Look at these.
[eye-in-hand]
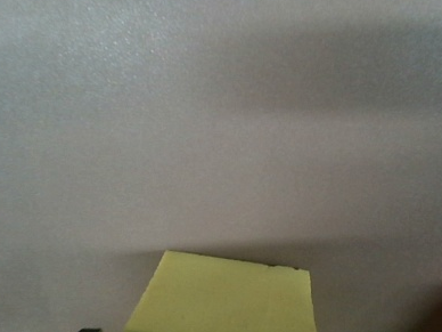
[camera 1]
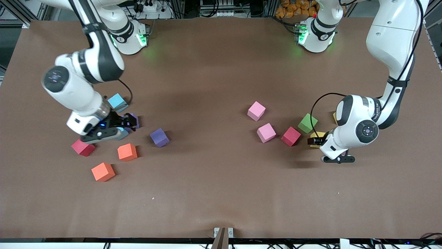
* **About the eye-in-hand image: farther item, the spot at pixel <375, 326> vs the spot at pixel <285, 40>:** the spot at pixel <375, 326>
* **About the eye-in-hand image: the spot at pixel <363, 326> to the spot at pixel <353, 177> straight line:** 73 mm
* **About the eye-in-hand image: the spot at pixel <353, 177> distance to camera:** 180 mm
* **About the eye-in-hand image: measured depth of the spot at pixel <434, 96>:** 169 mm
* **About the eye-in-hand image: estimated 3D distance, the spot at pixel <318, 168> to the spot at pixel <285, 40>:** 52 mm
